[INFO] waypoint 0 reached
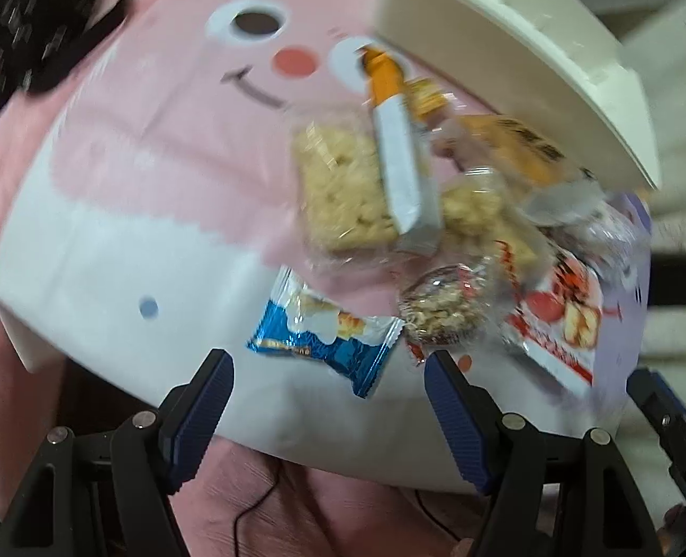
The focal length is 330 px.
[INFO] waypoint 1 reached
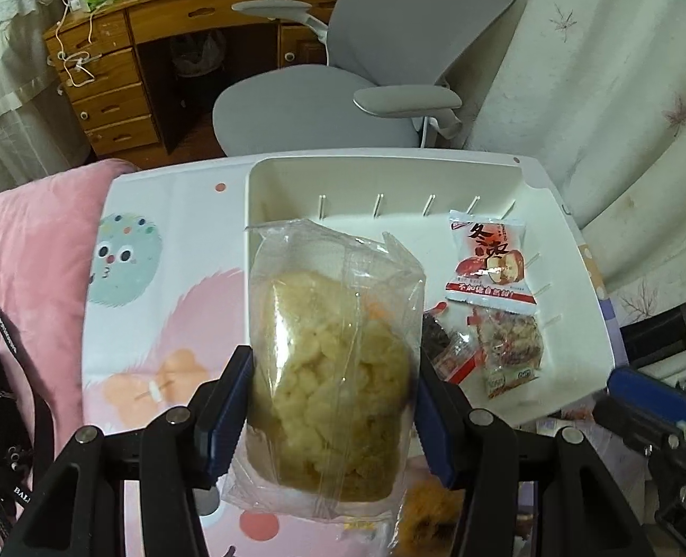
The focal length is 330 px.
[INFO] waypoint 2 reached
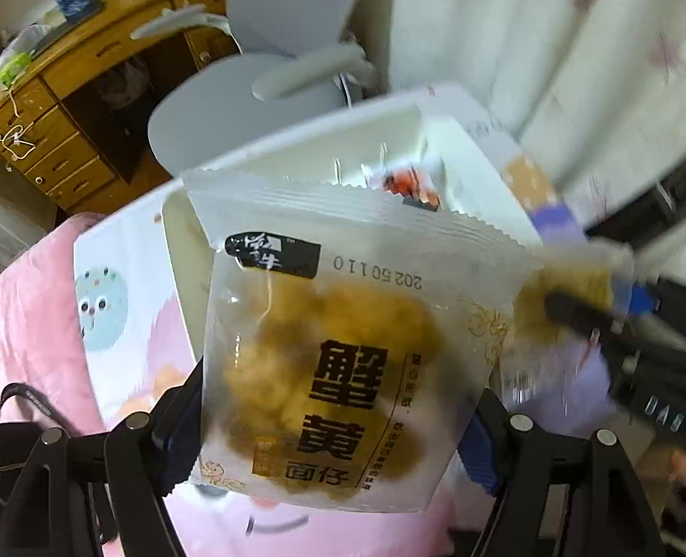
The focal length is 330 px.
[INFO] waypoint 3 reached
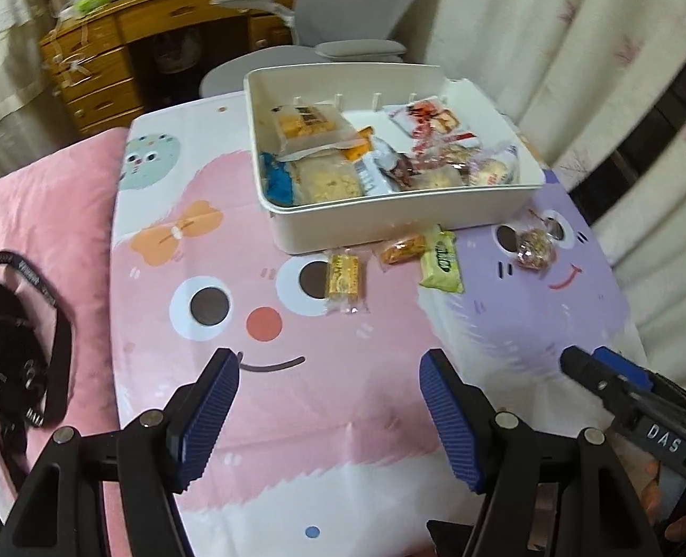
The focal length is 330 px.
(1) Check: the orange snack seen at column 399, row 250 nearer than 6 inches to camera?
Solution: No
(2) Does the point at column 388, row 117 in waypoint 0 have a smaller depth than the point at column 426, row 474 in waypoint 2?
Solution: No
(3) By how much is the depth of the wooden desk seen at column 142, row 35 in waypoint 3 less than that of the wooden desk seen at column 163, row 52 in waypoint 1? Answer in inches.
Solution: 7.1 inches
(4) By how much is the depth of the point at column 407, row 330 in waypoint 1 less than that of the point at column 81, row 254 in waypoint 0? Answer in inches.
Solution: 2.3 inches
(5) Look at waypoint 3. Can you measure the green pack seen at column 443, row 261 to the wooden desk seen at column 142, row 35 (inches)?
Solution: 49.4 inches
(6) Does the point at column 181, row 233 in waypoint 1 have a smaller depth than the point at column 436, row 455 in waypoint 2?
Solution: No
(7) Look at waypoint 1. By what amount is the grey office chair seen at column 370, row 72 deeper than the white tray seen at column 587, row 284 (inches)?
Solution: 18.7 inches
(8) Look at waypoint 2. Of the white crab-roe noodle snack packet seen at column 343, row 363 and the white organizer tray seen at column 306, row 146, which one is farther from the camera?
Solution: The white organizer tray
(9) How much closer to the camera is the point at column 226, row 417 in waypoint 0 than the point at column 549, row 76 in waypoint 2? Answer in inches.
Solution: 4.7 inches
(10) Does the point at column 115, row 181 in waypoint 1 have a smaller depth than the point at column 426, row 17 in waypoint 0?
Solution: No
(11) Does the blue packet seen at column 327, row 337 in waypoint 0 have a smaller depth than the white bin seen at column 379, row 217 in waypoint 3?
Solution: Yes
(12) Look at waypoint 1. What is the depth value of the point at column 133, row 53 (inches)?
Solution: 28.0 inches
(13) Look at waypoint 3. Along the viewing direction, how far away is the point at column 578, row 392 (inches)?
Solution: 11.6 inches
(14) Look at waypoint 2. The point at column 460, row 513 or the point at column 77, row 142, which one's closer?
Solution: The point at column 460, row 513
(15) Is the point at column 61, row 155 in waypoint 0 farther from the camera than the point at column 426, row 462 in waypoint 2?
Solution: Yes
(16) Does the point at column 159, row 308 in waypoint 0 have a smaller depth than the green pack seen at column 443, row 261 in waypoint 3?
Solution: Yes
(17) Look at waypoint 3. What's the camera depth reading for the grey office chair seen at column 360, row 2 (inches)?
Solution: 25.0 inches
